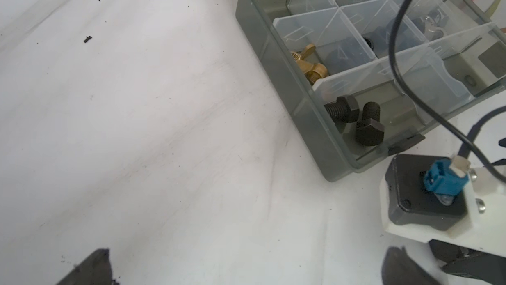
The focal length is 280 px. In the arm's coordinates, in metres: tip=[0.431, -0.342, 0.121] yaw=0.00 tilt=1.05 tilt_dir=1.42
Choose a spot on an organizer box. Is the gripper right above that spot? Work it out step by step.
Organizer box: at (308, 115)
Where the gripper would land: (208, 278)
Gap right in the picture ≈ 0.069 m
Gap up in the picture ≈ 0.108 m
Picture right, in the arm's axes = (cos(yaw), sin(yaw)) = (cos(0.00), sin(0.00)) = (1.000, 0.000)
Picture up, in the arm's axes = (-sin(yaw), cos(yaw)) = (0.000, 1.000)
Move = gap right × picture right + gap up × picture up = 0.069 × (1.000, 0.000) + 0.108 × (0.000, 1.000) = (0.069, 0.108) m
New position = tip + move = (0.431, -0.342) + (0.069, 0.108) = (0.500, -0.234) m
Distance to move = √(0.069² + 0.108²) = 0.128 m
Lined up (within 0.02 m)? 0.128 ≥ 0.02, so no
